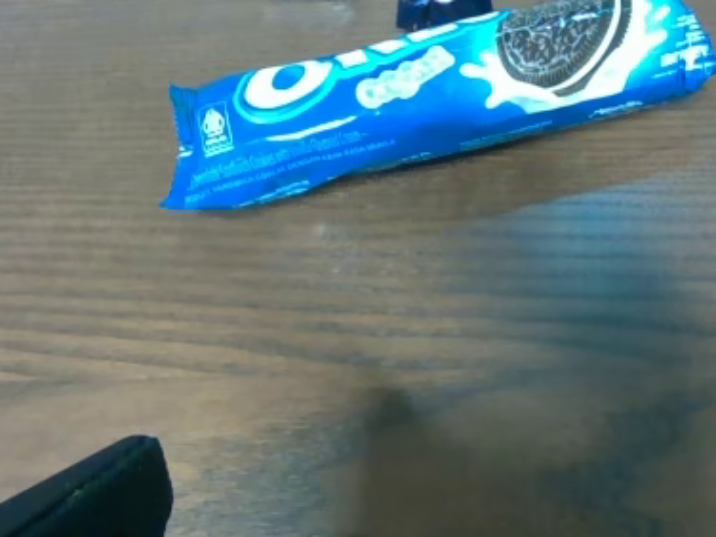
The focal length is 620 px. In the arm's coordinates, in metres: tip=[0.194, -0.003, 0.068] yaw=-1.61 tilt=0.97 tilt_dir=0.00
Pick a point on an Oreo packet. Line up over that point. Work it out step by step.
Oreo packet: at (490, 79)
Going straight down, the gripper lands at: (460, 526)
Gap right in the picture ≈ 0.011 m
Gap up in the picture ≈ 0.125 m
Picture right, in the arm's axes = (cos(yaw), sin(yaw)) = (cos(-1.61), sin(-1.61)) = (-0.039, -0.999)
Picture up, in the arm's axes = (-sin(yaw), cos(yaw)) = (0.999, -0.039)
Move = gap right * picture right + gap up * picture up = 0.011 * (-0.039, -0.999) + 0.125 * (0.999, -0.039) = (0.124, -0.016) m
Target = tip + move = (0.194, -0.003) + (0.124, -0.016) = (0.318, -0.019) m
Length of the move = sqrt(0.124^2 + (-0.016)^2) = 0.125 m
Lined up before the move (within 0.02 m)? 0.125 >= 0.02, so no
